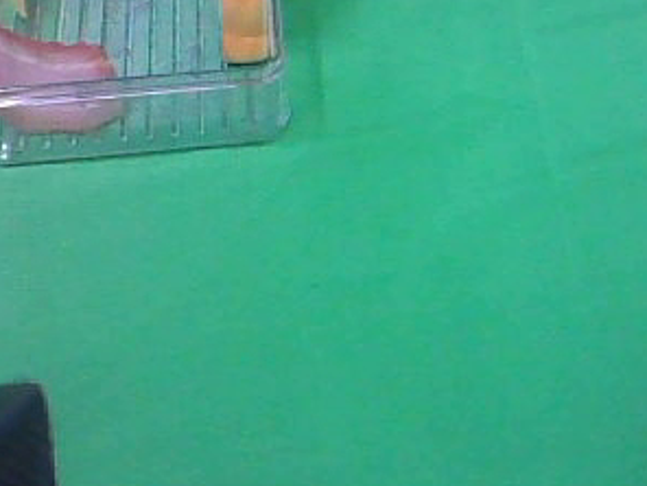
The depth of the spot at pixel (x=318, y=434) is 38.2 centimeters.
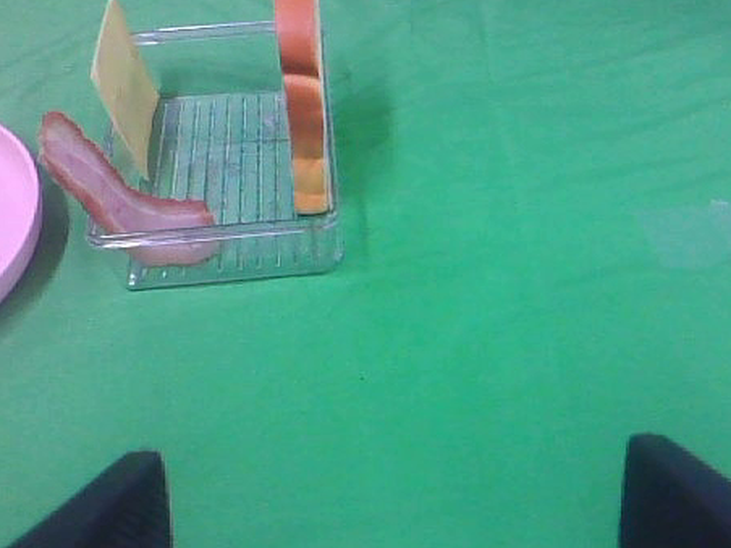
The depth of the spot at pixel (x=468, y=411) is 39.9 centimeters.
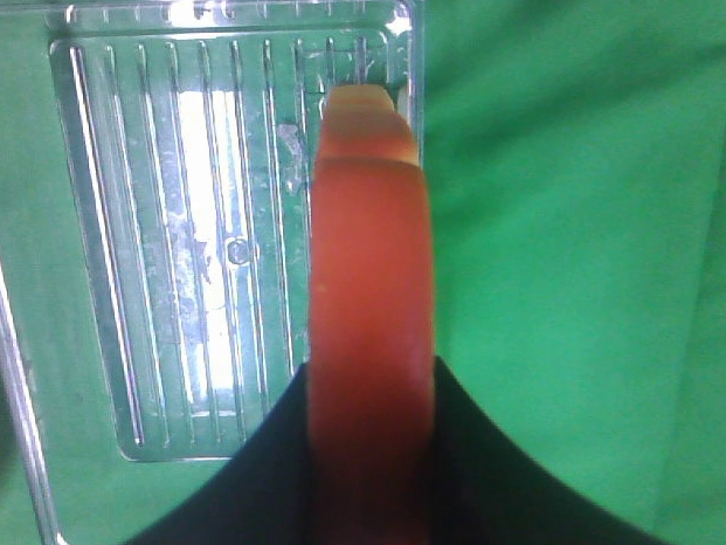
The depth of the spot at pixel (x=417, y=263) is 8.3 centimeters.
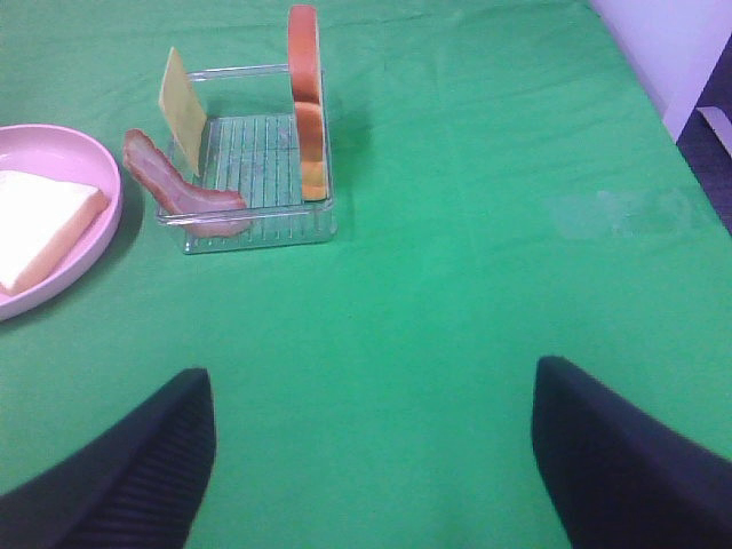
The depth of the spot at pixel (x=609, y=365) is 38.5 centimeters.
